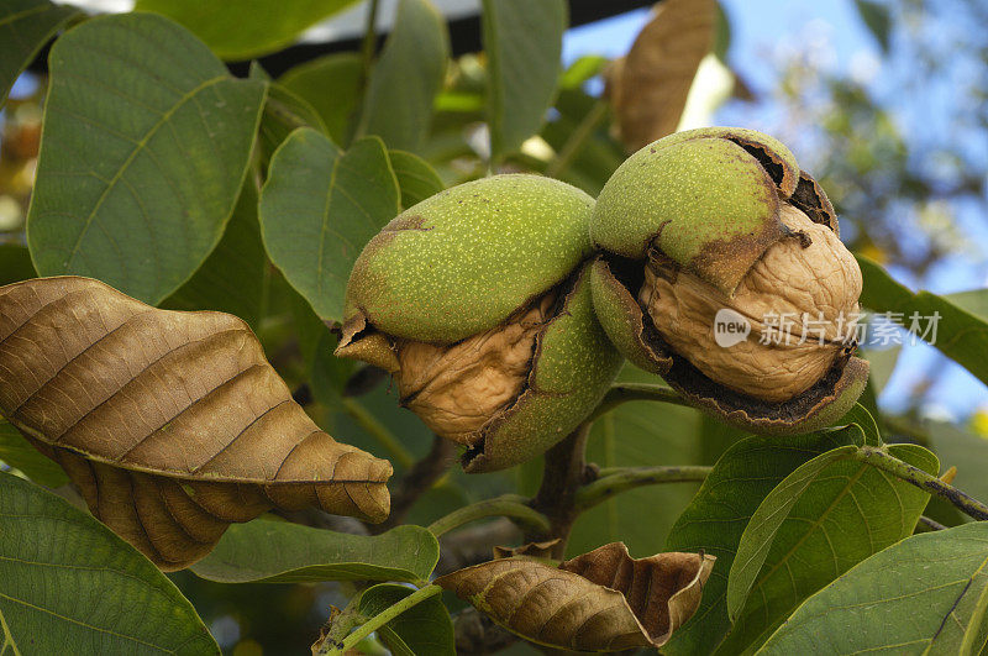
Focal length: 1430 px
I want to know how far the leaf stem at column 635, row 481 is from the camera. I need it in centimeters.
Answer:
~25.7 cm
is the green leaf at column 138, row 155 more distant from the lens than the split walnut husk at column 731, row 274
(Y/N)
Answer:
Y
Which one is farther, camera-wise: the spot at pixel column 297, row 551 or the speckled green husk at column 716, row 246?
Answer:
the spot at pixel column 297, row 551
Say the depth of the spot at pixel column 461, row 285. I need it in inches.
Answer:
~8.7 in
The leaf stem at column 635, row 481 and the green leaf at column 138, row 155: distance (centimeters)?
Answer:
~10.9 cm
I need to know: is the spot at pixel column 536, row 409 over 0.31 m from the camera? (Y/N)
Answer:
N
